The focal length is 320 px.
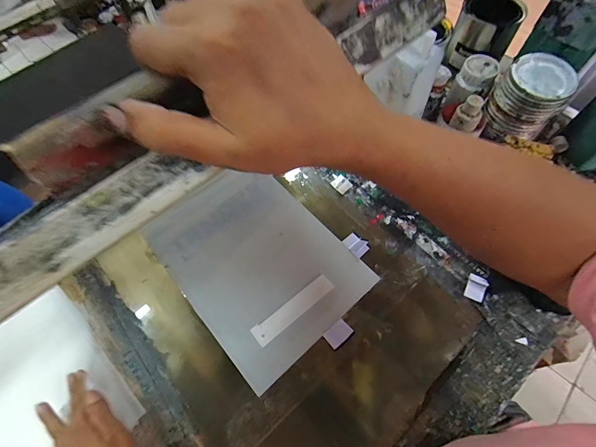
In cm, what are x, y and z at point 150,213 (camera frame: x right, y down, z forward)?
(-8.4, -0.6, 18.3)

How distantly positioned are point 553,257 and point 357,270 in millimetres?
311

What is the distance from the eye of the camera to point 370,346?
1.978 ft

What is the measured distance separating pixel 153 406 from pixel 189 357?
0.241ft

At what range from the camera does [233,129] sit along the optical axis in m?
0.167

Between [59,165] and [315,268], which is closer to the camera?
[59,165]

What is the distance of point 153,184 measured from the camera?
18.0 centimetres

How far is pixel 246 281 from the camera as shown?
0.526m

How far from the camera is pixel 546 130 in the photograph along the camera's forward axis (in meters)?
0.705

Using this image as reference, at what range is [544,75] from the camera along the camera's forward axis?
1.795 feet

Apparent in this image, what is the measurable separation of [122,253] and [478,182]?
54.4cm

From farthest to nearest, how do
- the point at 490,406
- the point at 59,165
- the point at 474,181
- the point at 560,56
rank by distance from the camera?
the point at 560,56 → the point at 490,406 → the point at 474,181 → the point at 59,165

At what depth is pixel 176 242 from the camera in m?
0.559

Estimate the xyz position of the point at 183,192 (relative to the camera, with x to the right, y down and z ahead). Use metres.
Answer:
(-0.067, -0.018, 0.190)

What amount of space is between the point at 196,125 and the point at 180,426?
0.432 m

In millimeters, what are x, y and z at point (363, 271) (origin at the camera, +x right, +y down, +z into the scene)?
(107, 77, 531)

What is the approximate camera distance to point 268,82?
16.7cm

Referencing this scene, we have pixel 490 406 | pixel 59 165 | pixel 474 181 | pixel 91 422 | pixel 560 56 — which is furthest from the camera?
pixel 560 56

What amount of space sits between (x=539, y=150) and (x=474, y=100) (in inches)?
6.10

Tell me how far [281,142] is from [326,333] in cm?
37.8

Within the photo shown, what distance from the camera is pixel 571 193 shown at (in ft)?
0.786

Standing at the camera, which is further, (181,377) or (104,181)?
(181,377)

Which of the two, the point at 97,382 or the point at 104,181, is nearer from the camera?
the point at 104,181
